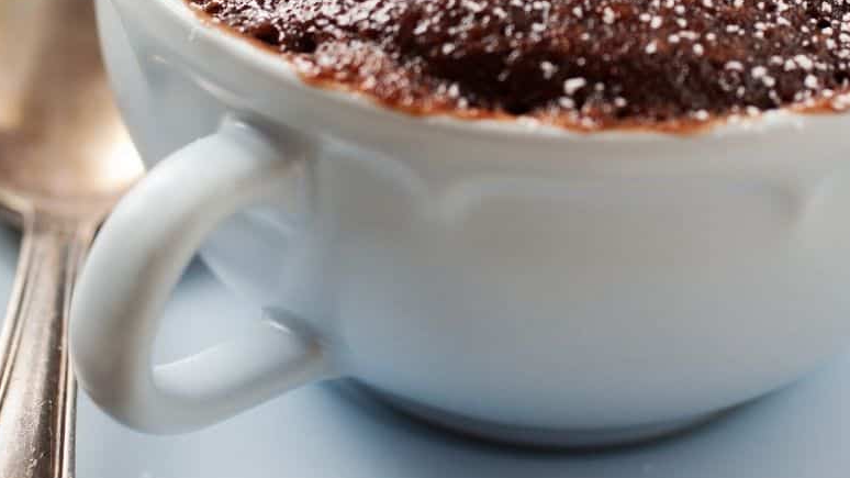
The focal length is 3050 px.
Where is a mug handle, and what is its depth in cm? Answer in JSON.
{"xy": [154, 275], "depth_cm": 27.2}
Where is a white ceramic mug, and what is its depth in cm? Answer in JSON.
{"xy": [515, 222], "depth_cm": 27.5}
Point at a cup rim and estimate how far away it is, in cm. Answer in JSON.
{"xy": [533, 129], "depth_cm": 27.0}
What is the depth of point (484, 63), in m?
0.28
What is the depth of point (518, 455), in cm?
30.1
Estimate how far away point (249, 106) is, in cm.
27.9
